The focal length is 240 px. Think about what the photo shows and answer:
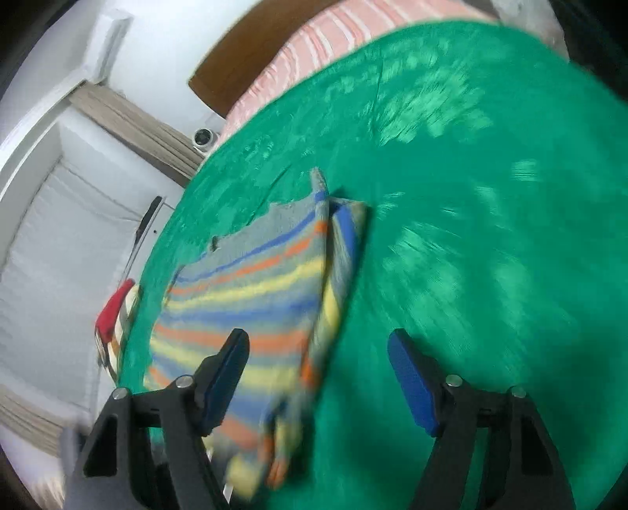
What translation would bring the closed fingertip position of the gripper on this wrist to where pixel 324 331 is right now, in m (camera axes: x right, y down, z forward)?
(0.004, 0.004, 0.027)

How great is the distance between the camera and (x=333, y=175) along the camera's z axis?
243 mm

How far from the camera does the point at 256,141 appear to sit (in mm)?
563

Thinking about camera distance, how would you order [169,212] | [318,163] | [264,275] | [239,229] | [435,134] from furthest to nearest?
[169,212]
[239,229]
[318,163]
[264,275]
[435,134]

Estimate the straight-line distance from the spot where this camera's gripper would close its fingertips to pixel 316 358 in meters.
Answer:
0.029

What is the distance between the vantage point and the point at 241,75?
4.103 feet

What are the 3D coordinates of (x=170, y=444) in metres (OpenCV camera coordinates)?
(-0.037, 0.045, 0.041)

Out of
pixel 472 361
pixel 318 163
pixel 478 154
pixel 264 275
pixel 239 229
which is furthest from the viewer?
pixel 239 229

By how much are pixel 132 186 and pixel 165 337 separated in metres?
2.527

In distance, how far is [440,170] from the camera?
152 mm

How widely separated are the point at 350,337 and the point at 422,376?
0.075 m

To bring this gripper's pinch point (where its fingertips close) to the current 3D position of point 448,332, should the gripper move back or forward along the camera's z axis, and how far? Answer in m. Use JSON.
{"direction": "back", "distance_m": 0.021}

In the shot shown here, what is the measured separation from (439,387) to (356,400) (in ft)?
0.229

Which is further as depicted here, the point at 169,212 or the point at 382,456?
the point at 169,212

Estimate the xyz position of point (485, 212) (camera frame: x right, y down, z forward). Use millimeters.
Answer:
(102, -34, 117)

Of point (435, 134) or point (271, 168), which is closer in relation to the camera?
point (435, 134)

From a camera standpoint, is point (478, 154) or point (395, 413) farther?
point (478, 154)

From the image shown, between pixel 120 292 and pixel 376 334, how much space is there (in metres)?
0.994

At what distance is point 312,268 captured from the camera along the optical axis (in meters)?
0.181

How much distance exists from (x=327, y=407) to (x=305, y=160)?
0.964 feet

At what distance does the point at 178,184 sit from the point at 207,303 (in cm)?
250.5

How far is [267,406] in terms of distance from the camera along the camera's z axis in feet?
0.487

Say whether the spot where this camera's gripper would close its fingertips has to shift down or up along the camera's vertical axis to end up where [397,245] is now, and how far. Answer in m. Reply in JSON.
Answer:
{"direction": "up", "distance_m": 0.052}

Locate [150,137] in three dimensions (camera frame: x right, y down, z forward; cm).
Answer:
(-167.0, -131.5, 172.1)

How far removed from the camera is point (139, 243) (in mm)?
1949

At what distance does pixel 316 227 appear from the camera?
194mm

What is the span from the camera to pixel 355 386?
0.426 ft
